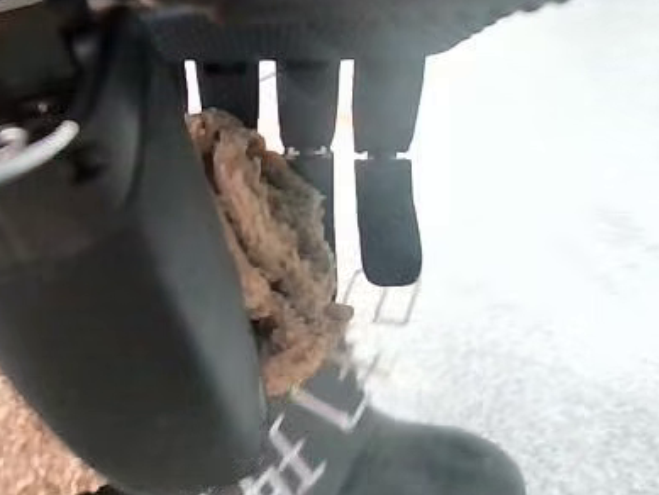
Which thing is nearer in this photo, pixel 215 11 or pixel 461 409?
pixel 215 11

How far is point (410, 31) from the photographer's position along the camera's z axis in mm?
72

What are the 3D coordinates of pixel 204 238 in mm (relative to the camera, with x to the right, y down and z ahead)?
(-18, -1, 72)

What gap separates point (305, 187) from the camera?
0.397 ft

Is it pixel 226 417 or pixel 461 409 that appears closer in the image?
pixel 226 417

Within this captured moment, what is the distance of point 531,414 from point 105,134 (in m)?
0.47

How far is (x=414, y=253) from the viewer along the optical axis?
0.452 feet

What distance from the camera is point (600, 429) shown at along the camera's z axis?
0.43m

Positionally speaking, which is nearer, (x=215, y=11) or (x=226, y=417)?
(x=215, y=11)

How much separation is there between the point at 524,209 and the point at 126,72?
62.6 cm

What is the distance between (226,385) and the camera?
8.2 cm

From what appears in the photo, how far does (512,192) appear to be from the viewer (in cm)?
65.8

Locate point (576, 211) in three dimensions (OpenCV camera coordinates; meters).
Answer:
(0.261, -0.042, 0.594)

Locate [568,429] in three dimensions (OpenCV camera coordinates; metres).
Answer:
(0.179, 0.137, 0.436)

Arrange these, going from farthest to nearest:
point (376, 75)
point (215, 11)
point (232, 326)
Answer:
point (376, 75) > point (232, 326) > point (215, 11)

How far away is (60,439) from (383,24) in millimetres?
78

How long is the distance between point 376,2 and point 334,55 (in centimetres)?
2.0

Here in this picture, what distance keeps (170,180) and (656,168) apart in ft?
2.12

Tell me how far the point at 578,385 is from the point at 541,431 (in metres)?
0.05

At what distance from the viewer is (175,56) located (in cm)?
7.5

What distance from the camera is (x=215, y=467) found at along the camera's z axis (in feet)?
0.30

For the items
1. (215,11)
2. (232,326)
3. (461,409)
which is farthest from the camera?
(461,409)

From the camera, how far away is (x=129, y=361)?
0.230 feet
